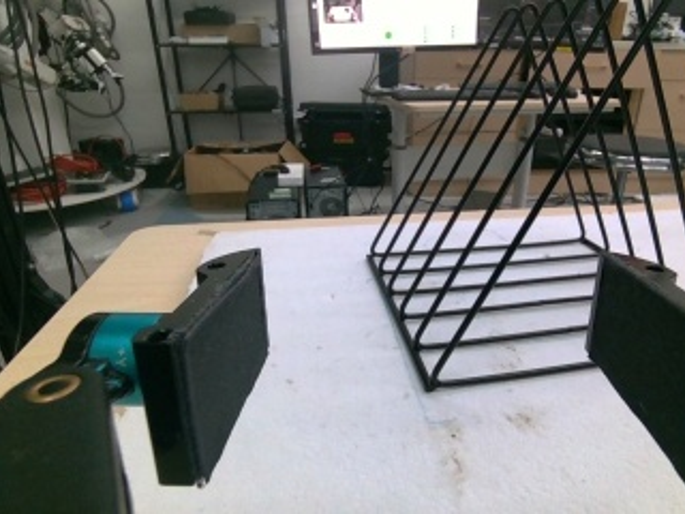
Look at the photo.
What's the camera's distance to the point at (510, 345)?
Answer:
It's about 25.7 cm away.
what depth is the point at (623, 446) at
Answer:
Somewhere near 18.7 cm.
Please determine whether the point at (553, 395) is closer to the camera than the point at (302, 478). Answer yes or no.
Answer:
no
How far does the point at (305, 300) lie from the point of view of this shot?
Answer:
Estimated at 31.7 cm.
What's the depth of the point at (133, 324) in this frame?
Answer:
Approximately 8.1 cm.
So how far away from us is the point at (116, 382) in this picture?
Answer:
7.4 cm or so.
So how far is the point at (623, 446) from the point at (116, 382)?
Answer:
Roughly 20.1 cm in a straight line.
